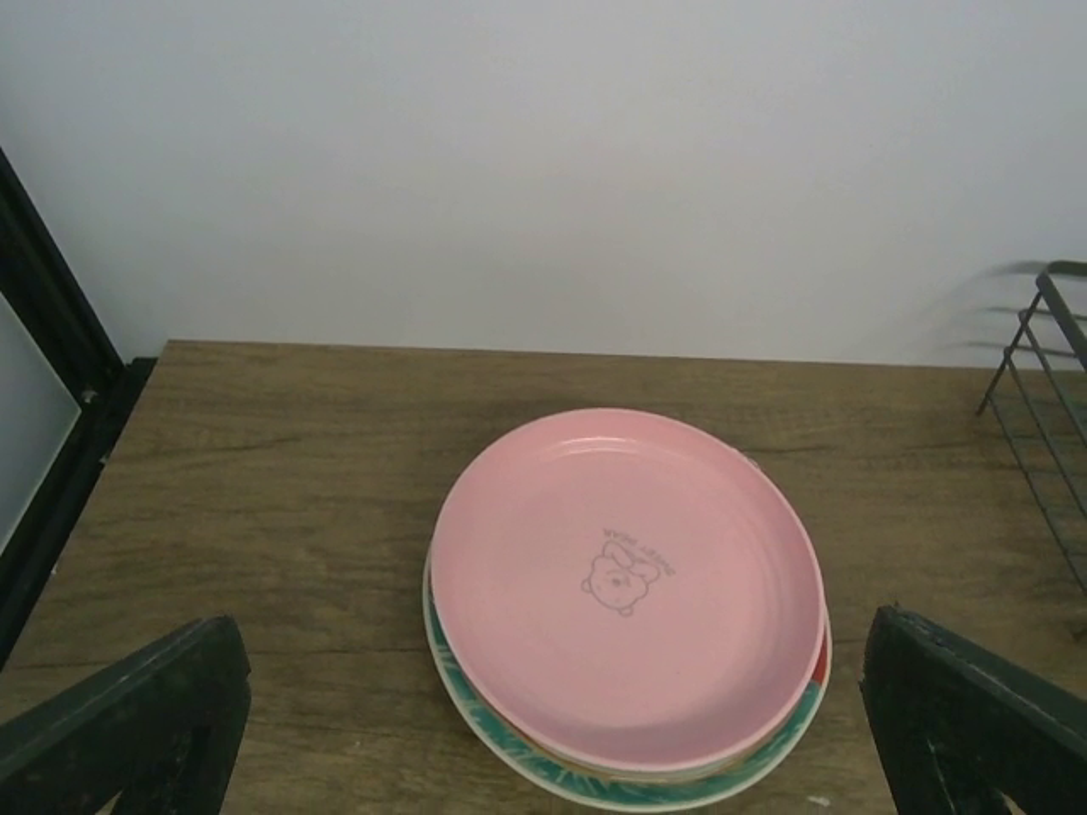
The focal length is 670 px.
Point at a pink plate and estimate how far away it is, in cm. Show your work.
Position in the image: (624, 573)
Endpoints: (432, 551), (822, 629)
Size in the image = √((822 − 432)² + (629 − 551)²) = 398 px
Physical size ≈ 19.5 cm
Depth = focal length × physical size / size in the image = 670 × 19.5 / 398 = 32.8 cm
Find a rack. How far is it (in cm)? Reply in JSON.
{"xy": [1036, 394], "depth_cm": 51.9}
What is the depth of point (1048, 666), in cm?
37.0
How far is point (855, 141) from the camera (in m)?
0.389
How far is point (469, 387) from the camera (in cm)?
47.6
